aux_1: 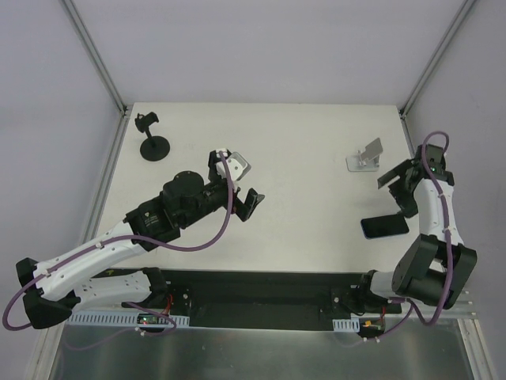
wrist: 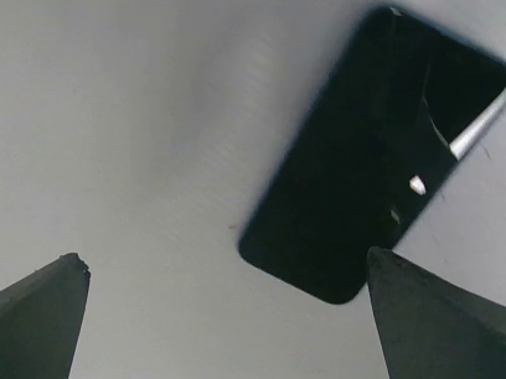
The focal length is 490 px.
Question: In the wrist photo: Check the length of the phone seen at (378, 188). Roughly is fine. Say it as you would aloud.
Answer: Fifteen centimetres.

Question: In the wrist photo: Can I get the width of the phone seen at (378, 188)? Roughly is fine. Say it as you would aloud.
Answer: Seven centimetres.

